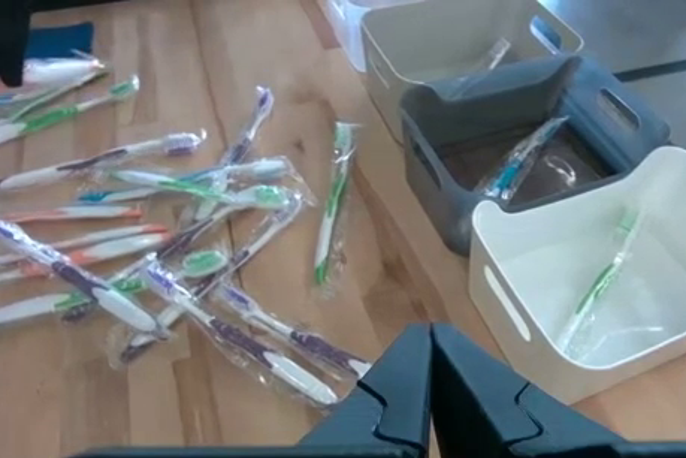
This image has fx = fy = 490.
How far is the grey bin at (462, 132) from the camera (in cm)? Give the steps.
True size: about 20.7 cm
Edges: (410, 185), (619, 82)
Apparent size = sqrt((619 - 410)^2 + (185 - 82)^2) = 233 px
Distance from the camera = focal length * true size / apparent size = 490 * 20.7 / 233 = 43.5 cm
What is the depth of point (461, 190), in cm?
35.8
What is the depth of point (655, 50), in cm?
217.8
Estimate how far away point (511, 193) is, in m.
0.444
